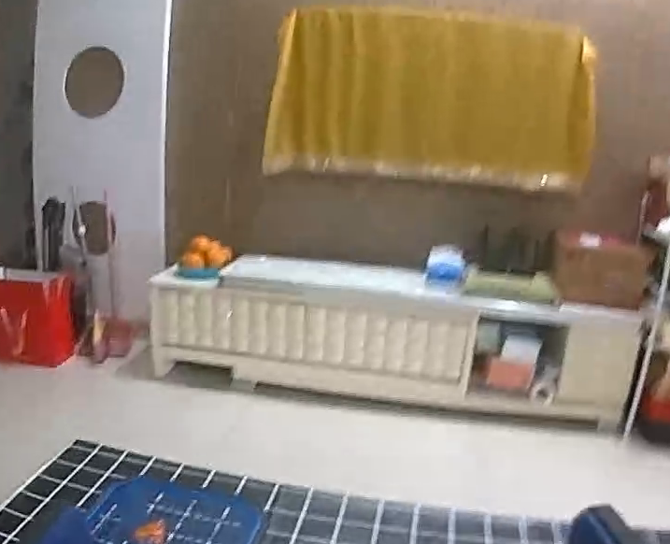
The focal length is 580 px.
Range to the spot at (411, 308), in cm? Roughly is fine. That's 185 cm.
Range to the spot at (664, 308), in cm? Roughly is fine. That's 169 cm.
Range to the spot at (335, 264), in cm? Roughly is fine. That's 216 cm.
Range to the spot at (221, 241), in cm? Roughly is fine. That's 228 cm.
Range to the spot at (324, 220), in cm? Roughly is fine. That's 218 cm.
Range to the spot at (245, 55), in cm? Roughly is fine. That's 210 cm.
